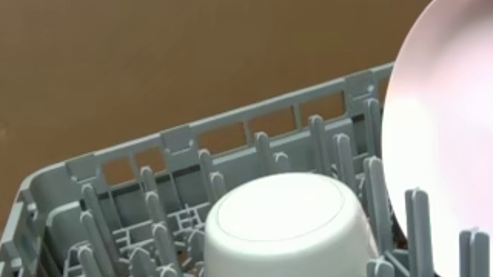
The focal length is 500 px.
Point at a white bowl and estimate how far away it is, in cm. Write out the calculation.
Position in the image: (288, 234)
Endpoints: (205, 250), (376, 250)
Apparent size = 376 - 205 = 171 px
True size ≈ 10.1 cm
Depth = focal length * true size / apparent size = 500 * 10.1 / 171 = 29.5 cm
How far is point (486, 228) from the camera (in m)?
0.304
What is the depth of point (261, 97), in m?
0.599
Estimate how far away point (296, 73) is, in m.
0.591
